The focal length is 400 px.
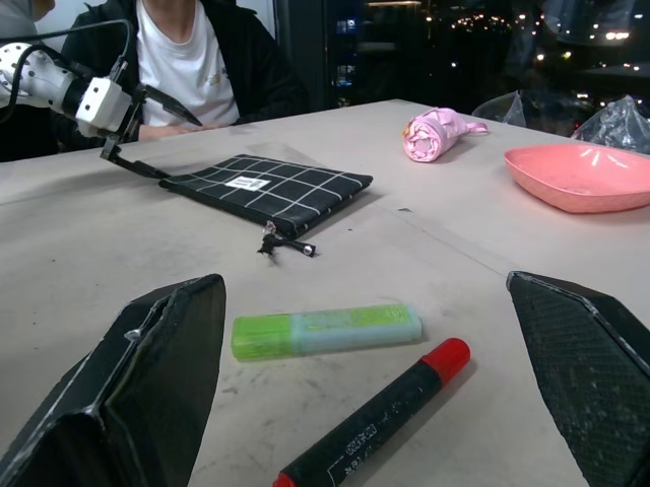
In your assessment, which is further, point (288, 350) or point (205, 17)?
point (205, 17)

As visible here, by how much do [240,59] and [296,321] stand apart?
83.1cm

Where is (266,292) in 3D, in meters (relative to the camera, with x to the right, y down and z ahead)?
(-0.038, 0.036, 0.288)

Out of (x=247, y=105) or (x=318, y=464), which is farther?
(x=247, y=105)

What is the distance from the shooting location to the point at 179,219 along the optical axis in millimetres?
401

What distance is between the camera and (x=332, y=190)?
40.5cm

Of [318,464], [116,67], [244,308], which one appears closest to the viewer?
[318,464]

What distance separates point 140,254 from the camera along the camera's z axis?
345mm

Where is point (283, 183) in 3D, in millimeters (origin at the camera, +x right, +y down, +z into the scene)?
(-38, -63, 425)

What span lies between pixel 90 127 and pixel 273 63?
655 millimetres

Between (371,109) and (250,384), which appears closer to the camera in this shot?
(250,384)

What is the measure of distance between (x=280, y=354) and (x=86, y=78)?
0.369m

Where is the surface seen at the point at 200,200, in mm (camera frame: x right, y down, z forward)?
(-131, -47, 441)

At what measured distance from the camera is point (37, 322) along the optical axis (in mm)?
272

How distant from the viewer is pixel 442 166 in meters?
0.507

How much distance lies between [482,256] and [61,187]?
50.0 centimetres

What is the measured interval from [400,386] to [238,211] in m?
0.252

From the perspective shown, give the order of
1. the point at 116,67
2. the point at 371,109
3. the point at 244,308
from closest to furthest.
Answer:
the point at 244,308
the point at 116,67
the point at 371,109

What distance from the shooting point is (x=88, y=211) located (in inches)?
16.93

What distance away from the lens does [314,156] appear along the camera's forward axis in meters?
0.568

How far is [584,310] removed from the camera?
0.235ft

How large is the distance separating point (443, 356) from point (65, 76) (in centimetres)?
44.2

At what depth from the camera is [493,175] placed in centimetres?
47.4
